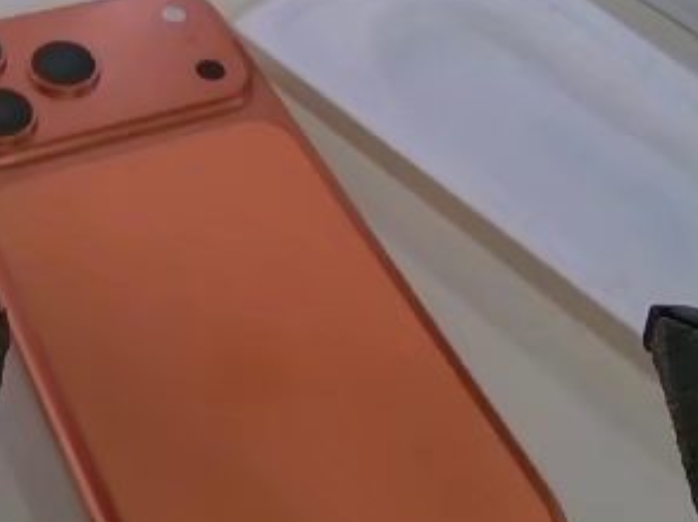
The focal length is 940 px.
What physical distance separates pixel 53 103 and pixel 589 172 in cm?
13.1

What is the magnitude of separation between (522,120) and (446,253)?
0.052m

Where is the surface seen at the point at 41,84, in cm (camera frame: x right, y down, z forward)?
(-6.7, -3.9, 20.0)

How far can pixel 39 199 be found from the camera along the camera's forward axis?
0.185 meters

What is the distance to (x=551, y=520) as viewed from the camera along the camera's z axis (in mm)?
172

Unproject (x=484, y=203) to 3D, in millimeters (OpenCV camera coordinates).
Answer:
(31, -13, 223)

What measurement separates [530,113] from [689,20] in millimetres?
78

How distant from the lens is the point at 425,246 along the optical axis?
213 millimetres

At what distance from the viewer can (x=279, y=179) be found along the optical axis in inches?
8.09

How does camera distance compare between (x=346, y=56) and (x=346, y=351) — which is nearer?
(x=346, y=351)

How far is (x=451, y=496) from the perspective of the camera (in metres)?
0.169

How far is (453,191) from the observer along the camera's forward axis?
22.3 centimetres

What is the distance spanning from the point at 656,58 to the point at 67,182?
174 mm

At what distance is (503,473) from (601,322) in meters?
0.052

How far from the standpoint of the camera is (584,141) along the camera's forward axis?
9.71 inches

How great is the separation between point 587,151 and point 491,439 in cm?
9.6

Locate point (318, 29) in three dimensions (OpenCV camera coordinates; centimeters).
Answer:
(-0.8, -6.1, 24.7)

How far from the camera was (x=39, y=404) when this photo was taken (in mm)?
166

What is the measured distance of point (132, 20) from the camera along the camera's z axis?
22.3cm
